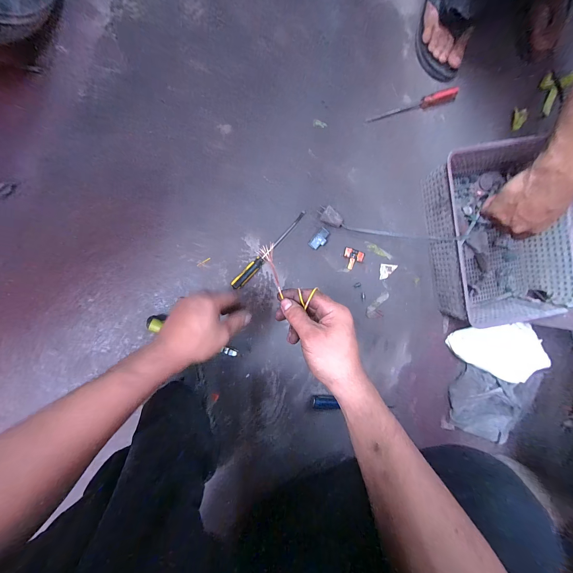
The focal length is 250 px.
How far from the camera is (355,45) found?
0.521 m

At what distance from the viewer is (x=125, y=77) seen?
0.463 metres

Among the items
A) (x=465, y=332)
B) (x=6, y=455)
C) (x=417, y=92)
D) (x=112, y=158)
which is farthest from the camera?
(x=465, y=332)

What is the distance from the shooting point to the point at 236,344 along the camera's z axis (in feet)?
1.684

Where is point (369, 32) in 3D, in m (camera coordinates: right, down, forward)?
(0.175, -0.533, 0.524)

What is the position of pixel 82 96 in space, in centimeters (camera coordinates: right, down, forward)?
(-36.8, -34.3, 45.0)

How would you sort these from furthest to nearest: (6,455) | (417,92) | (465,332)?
(465,332) → (417,92) → (6,455)

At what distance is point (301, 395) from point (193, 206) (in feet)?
1.479

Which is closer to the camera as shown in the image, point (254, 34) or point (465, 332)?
point (254, 34)

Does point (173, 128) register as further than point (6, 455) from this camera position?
Yes

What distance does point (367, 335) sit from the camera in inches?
22.05

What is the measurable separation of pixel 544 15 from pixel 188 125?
2.833 feet

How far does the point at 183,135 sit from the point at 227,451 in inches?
25.01

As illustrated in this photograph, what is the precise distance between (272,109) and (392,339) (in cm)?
55.7

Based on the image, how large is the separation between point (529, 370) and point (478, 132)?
1.910 feet

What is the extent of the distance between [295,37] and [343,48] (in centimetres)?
10.2

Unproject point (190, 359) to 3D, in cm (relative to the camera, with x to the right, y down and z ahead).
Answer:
(-11.1, 8.4, 28.8)

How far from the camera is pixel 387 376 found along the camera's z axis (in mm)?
570

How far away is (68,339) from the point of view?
46.8cm

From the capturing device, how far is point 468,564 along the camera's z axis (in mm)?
208

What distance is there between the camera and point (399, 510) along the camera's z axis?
0.232 meters

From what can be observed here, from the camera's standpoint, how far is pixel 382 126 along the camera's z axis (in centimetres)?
54.0

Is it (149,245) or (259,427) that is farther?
(259,427)
